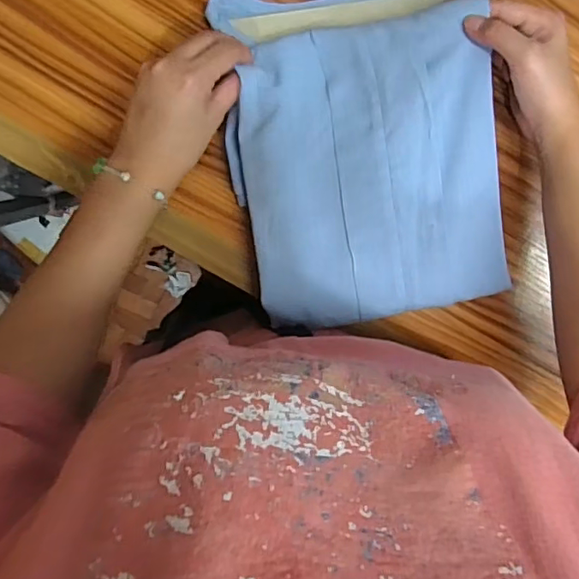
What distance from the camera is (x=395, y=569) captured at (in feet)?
0.674

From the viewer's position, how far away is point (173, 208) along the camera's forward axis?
17.97 inches

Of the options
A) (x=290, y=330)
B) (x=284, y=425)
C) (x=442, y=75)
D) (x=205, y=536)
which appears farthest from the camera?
(x=290, y=330)

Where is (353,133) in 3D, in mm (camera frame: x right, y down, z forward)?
(51, -125, 408)

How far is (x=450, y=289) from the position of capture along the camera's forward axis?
0.436 metres

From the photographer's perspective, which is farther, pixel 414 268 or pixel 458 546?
pixel 414 268

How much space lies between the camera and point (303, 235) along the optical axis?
42.3 cm

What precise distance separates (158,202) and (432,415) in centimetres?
24.1

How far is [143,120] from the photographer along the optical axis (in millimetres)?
368

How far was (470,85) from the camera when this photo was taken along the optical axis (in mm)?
391

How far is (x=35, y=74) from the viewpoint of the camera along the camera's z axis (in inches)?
17.27

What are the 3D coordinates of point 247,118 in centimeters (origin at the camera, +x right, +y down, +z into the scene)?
(-3.2, -13.3, 40.3)

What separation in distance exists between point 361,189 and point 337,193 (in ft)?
0.062

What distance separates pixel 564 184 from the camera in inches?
14.55

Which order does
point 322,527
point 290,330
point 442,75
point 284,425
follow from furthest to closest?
point 290,330 > point 442,75 > point 284,425 > point 322,527

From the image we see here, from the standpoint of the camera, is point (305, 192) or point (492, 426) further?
point (305, 192)

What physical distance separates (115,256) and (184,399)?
6.40 inches

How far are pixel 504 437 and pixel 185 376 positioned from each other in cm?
15.2

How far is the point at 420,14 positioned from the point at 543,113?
121 mm

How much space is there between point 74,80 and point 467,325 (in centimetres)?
40.3

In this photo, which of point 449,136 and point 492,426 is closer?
point 492,426

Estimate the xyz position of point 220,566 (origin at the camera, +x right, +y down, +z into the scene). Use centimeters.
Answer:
(-2.2, 9.1, 18.9)

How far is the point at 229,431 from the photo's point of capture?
0.234 metres
